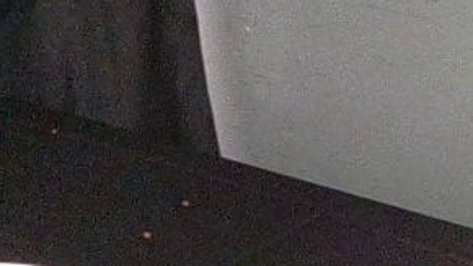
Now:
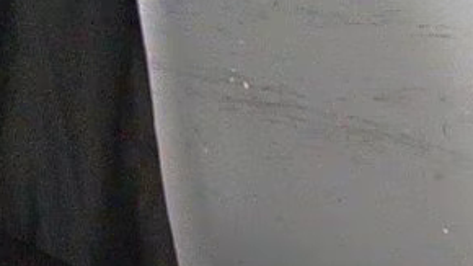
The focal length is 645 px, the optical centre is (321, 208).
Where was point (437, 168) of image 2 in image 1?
out of view
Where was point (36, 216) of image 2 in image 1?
[71, 98]
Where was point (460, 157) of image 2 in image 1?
out of view
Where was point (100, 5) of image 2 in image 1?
out of view
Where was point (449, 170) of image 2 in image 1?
out of view
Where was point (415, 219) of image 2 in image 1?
out of view
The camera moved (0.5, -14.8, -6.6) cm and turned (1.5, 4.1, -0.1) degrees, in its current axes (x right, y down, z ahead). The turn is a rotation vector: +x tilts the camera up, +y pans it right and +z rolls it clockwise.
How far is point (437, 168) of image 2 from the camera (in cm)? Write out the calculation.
Match in image 1: out of view, so can't triangulate
Estimated depth ~ 77.2 cm
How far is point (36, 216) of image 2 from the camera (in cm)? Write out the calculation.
Match in image 1: (71, 98)
Lens distortion: small
Without the rotation = (71, 98) rotated by (-1.5, -4.1, 0.1) degrees = (18, 112)
Shift in y = 112 - 216 = -104 px
Pixels from centre = 112 - 208 = -96 px
Depth = (focal length * move down - pixels from centre * move ahead) / shift = (645 * (-14.8) - (-96) * (-6.6)) / (-104) = (-9546 - 633.6) / (-104) = -10179.6 / (-104) = 97.9 cm
